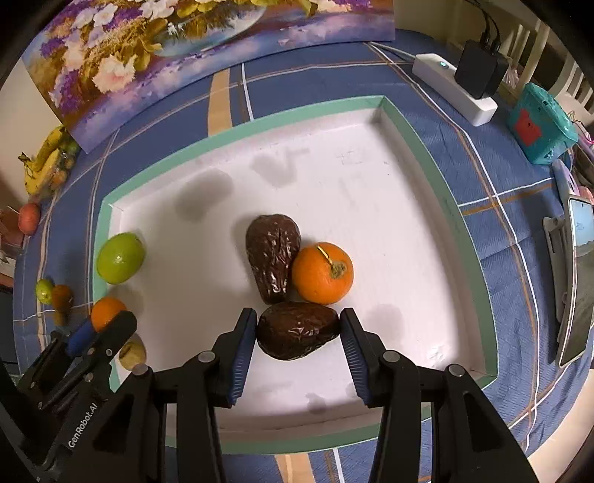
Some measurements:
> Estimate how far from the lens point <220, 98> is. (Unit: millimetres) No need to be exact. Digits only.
211
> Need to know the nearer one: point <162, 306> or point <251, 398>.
point <251, 398>
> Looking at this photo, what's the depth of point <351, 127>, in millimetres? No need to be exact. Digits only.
175
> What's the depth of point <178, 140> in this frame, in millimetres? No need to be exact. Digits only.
201
